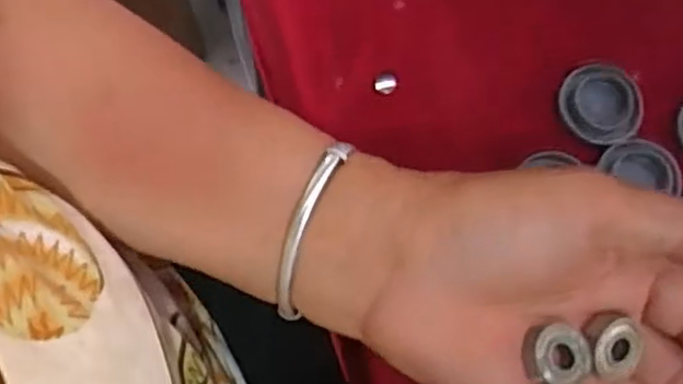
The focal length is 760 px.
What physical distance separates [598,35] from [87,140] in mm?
221

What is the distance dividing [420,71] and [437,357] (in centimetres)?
13.6

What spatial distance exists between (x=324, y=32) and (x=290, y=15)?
0.016 metres

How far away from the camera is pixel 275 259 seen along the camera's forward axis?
252 mm

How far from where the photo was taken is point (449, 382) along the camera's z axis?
245mm

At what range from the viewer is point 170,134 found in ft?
0.810

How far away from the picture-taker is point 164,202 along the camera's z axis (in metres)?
0.255

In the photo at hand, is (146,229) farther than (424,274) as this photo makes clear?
Yes

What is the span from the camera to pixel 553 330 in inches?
9.85

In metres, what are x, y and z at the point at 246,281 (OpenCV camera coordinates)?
(-0.033, 0.032, 0.267)

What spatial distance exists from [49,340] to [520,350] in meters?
0.148

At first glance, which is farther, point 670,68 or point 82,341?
point 670,68

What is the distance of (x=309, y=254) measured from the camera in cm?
24.3

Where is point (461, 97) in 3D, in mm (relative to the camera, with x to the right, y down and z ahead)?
(51, -40, 326)

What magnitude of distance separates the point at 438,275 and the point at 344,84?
11.7 centimetres

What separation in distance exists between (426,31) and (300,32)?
55 millimetres

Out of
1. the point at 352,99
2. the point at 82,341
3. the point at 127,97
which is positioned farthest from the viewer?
the point at 352,99

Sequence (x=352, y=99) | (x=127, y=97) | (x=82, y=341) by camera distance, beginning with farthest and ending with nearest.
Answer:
(x=352, y=99) → (x=127, y=97) → (x=82, y=341)

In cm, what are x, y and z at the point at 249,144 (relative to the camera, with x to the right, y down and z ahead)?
(-3.0, -1.5, 24.2)

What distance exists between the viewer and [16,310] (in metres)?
0.206

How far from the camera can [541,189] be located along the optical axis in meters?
0.228

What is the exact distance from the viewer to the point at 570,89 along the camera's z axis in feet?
1.058

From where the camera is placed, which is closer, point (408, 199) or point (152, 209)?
point (408, 199)
